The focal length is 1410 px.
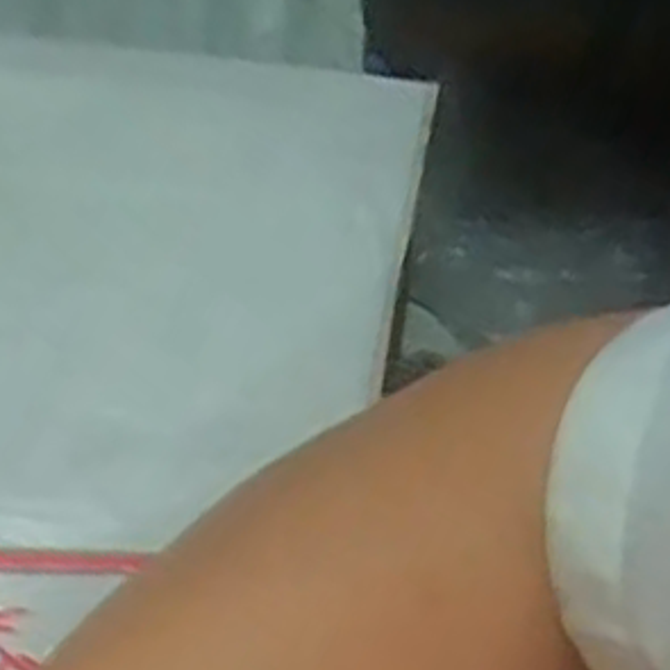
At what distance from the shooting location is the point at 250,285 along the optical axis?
28.69 inches

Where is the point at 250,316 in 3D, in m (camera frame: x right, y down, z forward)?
(-0.043, -0.009, 0.714)

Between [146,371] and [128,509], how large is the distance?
0.097 metres

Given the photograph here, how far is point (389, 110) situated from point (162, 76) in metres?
0.140

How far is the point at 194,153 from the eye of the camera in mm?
794

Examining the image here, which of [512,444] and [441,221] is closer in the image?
[512,444]

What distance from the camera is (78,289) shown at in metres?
0.712

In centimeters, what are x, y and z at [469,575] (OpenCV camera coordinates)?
(2.5, 4.5, 26.2)

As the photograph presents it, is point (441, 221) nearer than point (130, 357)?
No

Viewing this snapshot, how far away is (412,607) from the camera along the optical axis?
259 millimetres

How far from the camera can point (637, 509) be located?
255 millimetres

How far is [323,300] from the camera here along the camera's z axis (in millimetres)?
731

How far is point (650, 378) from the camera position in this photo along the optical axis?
26.8 centimetres

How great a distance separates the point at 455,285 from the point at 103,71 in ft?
2.379

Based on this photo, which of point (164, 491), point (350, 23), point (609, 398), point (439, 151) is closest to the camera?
point (609, 398)

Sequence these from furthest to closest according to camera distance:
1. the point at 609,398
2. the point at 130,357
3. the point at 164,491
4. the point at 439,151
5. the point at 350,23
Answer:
the point at 439,151, the point at 350,23, the point at 130,357, the point at 164,491, the point at 609,398

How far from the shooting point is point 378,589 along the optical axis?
0.262m

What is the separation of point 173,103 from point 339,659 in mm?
622

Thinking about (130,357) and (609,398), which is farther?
(130,357)

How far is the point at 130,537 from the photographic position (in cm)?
58.8

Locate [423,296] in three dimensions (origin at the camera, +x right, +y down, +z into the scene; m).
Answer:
(0.094, -0.041, 1.531)

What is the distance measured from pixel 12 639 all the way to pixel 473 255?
101.7 centimetres

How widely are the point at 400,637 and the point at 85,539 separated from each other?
351 millimetres
